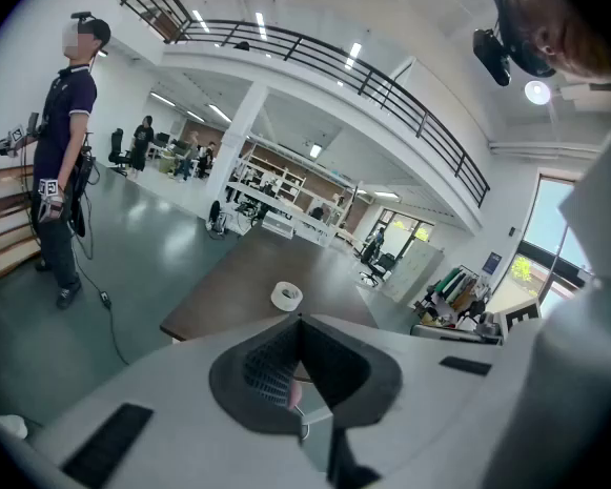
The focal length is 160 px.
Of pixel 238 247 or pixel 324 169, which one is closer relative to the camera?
pixel 238 247

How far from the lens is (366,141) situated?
2433 mm

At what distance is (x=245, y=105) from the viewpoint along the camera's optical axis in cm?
192.7

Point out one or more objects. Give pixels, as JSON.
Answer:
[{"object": "person", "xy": [68, 149]}]

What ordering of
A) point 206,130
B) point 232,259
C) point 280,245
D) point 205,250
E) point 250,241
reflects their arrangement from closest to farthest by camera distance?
point 232,259
point 250,241
point 280,245
point 205,250
point 206,130

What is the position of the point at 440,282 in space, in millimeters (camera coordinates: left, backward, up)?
(-3528, -3449, -1004)

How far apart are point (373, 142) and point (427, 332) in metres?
3.01

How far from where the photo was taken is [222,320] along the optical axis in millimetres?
399

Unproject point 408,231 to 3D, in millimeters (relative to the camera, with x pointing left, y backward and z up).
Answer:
(-3917, -5488, 460)

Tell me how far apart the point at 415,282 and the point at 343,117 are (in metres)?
4.43

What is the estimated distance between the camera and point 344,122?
7.099ft

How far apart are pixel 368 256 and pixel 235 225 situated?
4885mm

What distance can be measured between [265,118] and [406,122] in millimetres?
3592

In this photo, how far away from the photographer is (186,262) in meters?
1.58

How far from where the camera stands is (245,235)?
3.179 feet

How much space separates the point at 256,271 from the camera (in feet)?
2.24

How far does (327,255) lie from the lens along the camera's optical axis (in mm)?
1418

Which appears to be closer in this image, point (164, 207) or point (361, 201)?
point (164, 207)
